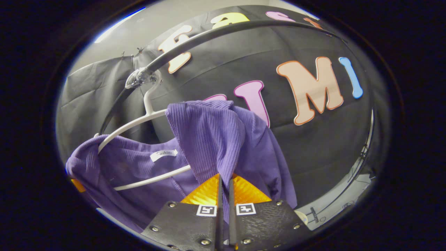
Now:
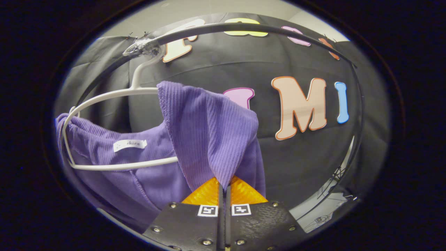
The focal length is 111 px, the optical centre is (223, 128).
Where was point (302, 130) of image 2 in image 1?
[320, 111]
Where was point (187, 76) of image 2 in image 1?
[197, 82]
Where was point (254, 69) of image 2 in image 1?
[256, 60]
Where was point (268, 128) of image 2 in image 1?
[286, 115]
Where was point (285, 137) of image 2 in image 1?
[304, 121]
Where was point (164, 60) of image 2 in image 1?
[170, 71]
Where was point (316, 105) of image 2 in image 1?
[327, 84]
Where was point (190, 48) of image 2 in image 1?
[189, 55]
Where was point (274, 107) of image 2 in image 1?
[286, 93]
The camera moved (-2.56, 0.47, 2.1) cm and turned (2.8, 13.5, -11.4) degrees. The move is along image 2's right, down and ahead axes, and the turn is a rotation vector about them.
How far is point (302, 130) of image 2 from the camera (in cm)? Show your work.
In image 1: (320, 111)
Lens distortion: too large to triangulate
Depth by eye ≈ 44.4 cm
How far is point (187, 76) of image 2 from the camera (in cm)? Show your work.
In image 1: (197, 82)
Lens distortion: too large to triangulate
Depth by eye ≈ 42.0 cm
